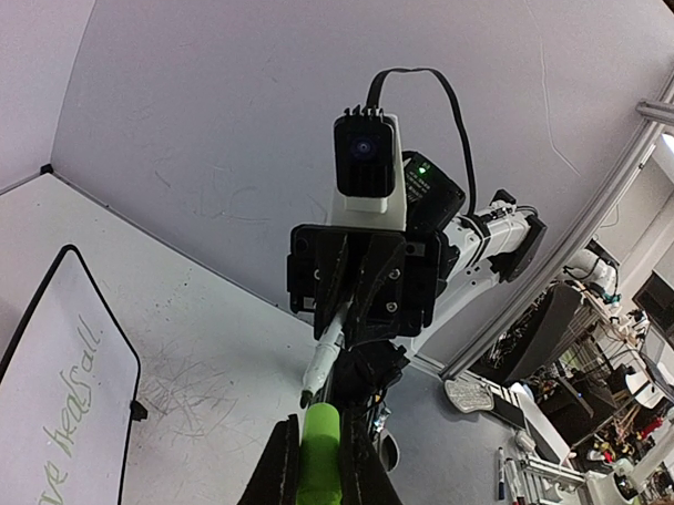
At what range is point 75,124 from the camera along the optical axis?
0.643m

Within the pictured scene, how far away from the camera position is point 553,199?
626 mm

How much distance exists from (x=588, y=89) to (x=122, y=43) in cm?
86.6

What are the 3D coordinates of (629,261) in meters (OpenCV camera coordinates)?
(3.219, 0.127, 3.304)

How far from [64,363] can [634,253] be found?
4636 millimetres

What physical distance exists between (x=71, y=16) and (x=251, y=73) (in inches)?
15.36

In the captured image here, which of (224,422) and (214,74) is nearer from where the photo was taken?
(224,422)

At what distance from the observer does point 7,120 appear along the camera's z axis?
18.89 inches

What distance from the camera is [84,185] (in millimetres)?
702

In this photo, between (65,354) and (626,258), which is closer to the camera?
(65,354)

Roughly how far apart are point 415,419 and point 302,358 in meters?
0.253

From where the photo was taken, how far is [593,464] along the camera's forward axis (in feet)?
7.125

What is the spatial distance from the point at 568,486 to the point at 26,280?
1214mm

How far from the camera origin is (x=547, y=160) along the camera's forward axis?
23.42 inches

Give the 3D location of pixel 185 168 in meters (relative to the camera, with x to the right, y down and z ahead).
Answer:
(-0.290, -0.160, 0.671)

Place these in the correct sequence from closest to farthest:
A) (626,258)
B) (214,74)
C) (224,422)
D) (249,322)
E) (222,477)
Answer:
1. (222,477)
2. (224,422)
3. (214,74)
4. (249,322)
5. (626,258)

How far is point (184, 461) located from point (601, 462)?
10.748 ft

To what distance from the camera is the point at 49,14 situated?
43.3 cm

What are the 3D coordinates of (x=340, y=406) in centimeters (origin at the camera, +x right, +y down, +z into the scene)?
(0.8, 26.4, 60.8)

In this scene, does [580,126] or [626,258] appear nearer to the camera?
[580,126]

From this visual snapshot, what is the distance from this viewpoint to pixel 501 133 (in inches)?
23.05

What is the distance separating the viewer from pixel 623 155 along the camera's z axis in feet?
1.851

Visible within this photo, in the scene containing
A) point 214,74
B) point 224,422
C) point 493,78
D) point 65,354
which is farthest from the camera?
point 214,74
